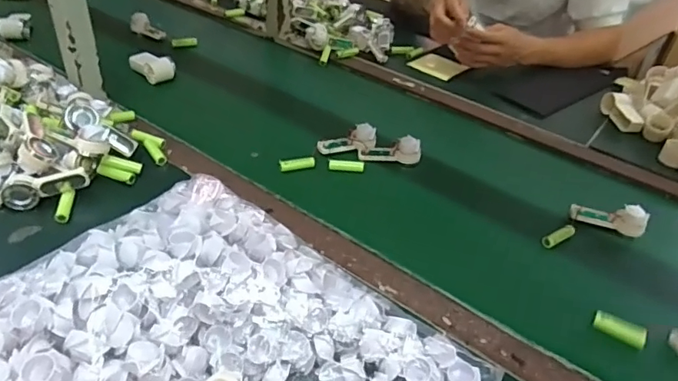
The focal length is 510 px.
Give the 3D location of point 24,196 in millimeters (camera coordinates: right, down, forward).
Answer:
(-372, 7, 604)

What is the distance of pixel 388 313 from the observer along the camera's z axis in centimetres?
50.2

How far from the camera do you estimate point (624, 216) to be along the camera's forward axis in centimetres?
68.0

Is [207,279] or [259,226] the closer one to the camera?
[207,279]

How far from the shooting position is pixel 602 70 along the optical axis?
1.133m

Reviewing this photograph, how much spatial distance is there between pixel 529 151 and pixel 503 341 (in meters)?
0.429

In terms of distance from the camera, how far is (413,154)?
30.07 inches

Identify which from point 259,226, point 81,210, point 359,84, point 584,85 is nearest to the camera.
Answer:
point 259,226

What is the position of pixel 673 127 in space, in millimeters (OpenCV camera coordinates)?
(565, -107, 863)

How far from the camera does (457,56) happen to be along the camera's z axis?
1.052 m

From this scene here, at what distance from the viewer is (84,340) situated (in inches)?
15.60

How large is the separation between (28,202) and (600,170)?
79.0 cm

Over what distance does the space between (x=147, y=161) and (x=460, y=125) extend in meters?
0.534

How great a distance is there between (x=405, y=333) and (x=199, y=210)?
245 millimetres

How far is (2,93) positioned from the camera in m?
0.699

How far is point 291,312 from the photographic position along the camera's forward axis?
0.461 m

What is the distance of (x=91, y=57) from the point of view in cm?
79.1

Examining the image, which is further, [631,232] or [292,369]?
[631,232]

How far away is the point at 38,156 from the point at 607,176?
782mm

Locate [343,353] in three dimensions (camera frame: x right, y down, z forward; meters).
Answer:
(0.005, 0.150, 0.467)

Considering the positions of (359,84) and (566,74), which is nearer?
(359,84)

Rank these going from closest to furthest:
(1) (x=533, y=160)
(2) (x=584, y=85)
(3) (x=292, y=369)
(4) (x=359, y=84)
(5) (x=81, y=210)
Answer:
(3) (x=292, y=369), (5) (x=81, y=210), (1) (x=533, y=160), (4) (x=359, y=84), (2) (x=584, y=85)

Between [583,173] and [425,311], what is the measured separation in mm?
412
